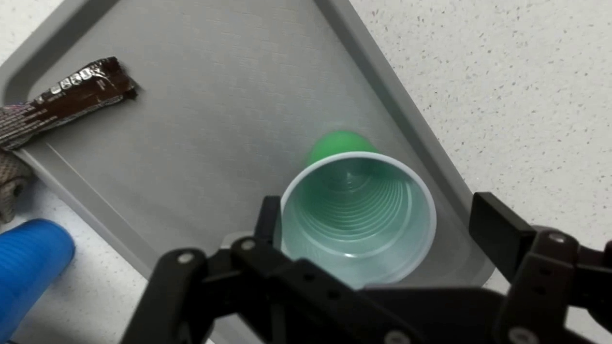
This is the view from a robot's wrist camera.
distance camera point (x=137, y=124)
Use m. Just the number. 0.31
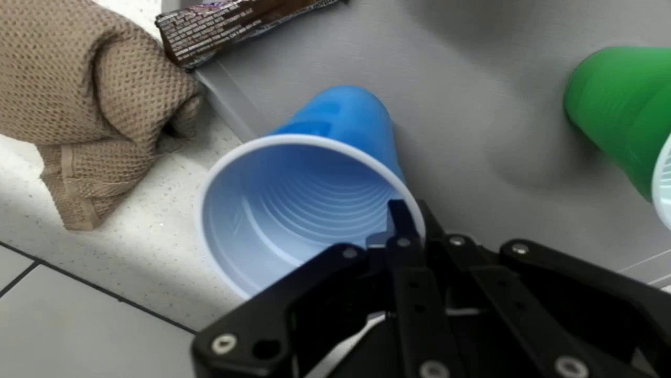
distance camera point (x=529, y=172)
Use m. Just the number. 0.30
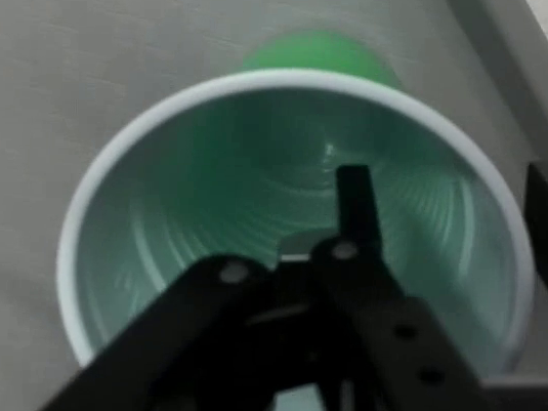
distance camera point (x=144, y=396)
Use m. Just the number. 0.10
